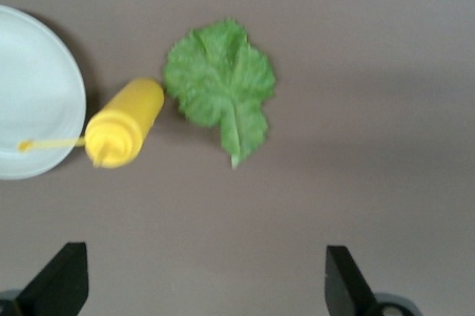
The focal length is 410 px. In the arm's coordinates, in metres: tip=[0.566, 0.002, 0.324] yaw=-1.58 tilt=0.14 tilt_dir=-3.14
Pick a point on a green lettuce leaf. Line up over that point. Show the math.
Green lettuce leaf: pixel (219, 78)
Going straight down, the gripper lands at: (223, 91)
Gap right in the image: about -0.005 m
Gap up in the image: about 0.015 m
Image right, in the arm's axes = (cos(yaw), sin(yaw)) = (cos(-1.58), sin(-1.58)) = (-0.009, -1.000)
Image up, in the arm's axes = (-sin(yaw), cos(yaw)) = (1.000, -0.009)
Move = gap right * image right + gap up * image up = -0.005 * (-0.009, -1.000) + 0.015 * (1.000, -0.009) = (0.015, 0.005) m
Goal = tip + move = (0.566, 0.002) + (0.015, 0.005) = (0.581, 0.007) m
Distance to move = sqrt(0.015^2 + 0.005^2) = 0.016 m
Lined up before the move (within 0.02 m)? 0.016 < 0.02, so yes
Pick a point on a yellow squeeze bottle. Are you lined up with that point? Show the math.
Yellow squeeze bottle: pixel (116, 131)
Going straight down, the gripper lands at: (223, 91)
Gap right in the image: about -0.085 m
Gap up in the image: about -0.002 m
Image right, in the arm's axes = (cos(yaw), sin(yaw)) = (cos(-1.58), sin(-1.58)) = (-0.009, -1.000)
Image up, in the arm's axes = (-sin(yaw), cos(yaw)) = (1.000, -0.009)
Move = gap right * image right + gap up * image up = -0.085 * (-0.009, -1.000) + (-0.002) * (1.000, -0.009) = (-0.001, 0.085) m
Goal = tip + move = (0.566, 0.002) + (-0.001, 0.085) = (0.565, 0.087) m
Distance to move = sqrt((-0.001)^2 + 0.085^2) = 0.085 m
Lined up (within 0.02 m)? 0.085 >= 0.02, so no
